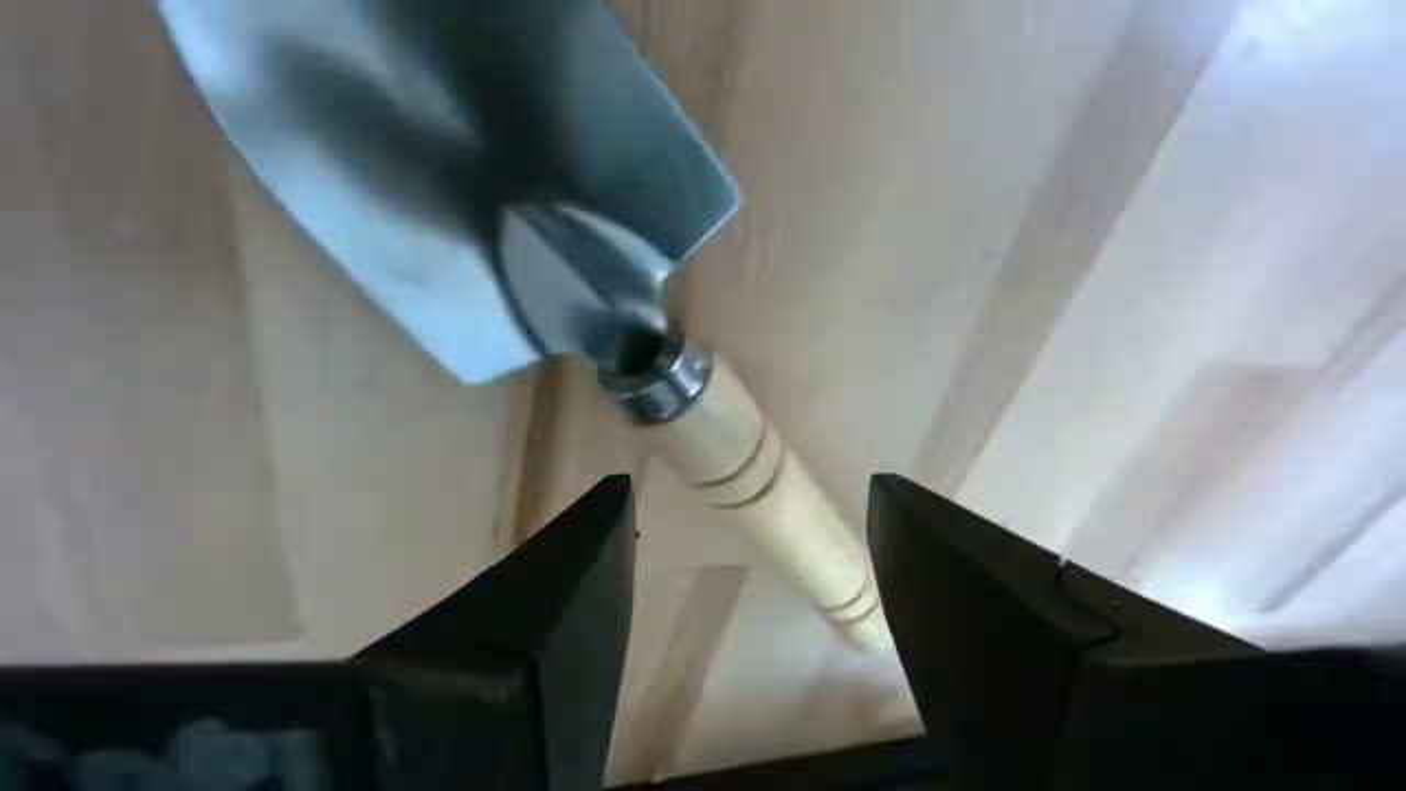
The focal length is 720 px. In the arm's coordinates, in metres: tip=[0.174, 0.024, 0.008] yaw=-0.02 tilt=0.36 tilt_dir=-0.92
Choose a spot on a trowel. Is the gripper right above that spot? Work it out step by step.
Trowel: pixel (770, 517)
Where the gripper would land: (746, 456)
Error right in the image ≈ 0.006 m
Error up in the image ≈ -0.017 m
Image right, in the arm's axes = (cos(yaw), sin(yaw)) = (cos(-0.02), sin(-0.02)) = (1.000, -0.020)
Image up, in the arm's axes = (-sin(yaw), cos(yaw)) = (0.020, 1.000)
Move = error right × image right + error up × image up = 0.006 × (1.000, -0.020) + (-0.017) × (0.020, 1.000) = (0.006, -0.017) m
New position = tip + move = (0.174, 0.024) + (0.006, -0.017) = (0.180, 0.007) m
Distance to move = √(0.006² + (-0.017)²) = 0.018 m
Lined up (within 0.02 m)? 0.018 < 0.02, so yes
